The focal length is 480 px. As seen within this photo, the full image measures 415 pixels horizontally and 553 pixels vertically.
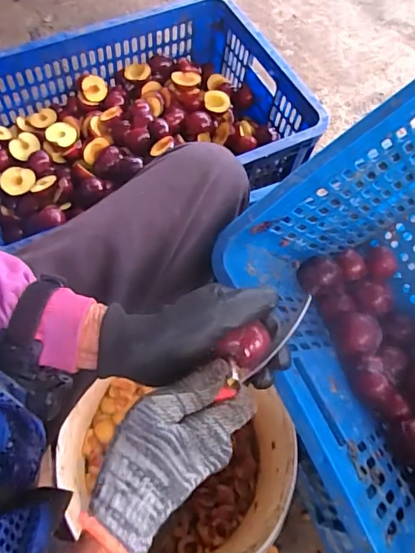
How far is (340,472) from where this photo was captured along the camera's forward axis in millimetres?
461

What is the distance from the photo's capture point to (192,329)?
1.143 ft

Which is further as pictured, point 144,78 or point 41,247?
point 144,78

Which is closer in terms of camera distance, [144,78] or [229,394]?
[229,394]

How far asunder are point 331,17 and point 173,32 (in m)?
0.649

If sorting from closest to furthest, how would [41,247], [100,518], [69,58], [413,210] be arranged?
[100,518] → [41,247] → [413,210] → [69,58]

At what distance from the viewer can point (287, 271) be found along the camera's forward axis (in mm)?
673

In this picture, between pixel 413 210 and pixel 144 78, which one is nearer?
pixel 413 210

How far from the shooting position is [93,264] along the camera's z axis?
498 millimetres

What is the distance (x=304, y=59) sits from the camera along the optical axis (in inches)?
46.39

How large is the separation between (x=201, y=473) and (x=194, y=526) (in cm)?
42.0

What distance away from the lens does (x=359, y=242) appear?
2.400 feet

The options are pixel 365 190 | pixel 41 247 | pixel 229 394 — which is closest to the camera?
pixel 229 394

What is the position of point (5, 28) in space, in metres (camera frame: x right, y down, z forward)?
(-0.544, -0.667, 1.154)

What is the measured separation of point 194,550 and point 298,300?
0.354m

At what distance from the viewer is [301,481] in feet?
2.641

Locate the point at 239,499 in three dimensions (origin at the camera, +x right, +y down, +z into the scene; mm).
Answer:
(39, 287, 717)

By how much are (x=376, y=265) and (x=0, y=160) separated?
0.628m

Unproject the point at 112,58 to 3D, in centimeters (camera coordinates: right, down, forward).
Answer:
(-17.5, -40.4, 81.6)

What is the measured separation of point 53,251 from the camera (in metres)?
0.492

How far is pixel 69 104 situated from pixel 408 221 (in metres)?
0.615

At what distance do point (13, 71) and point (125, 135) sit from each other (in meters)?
0.216

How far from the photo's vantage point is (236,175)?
21.47 inches
